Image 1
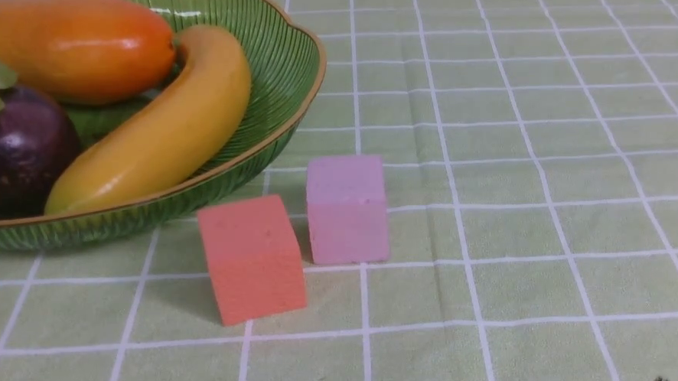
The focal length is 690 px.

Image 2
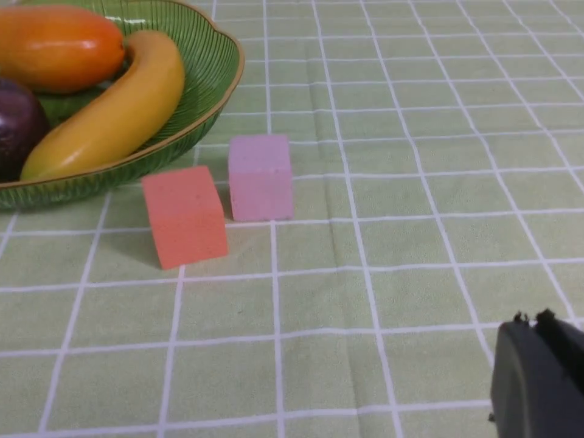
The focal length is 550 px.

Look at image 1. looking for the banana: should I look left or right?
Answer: Left.
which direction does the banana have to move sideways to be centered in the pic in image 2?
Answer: Right.
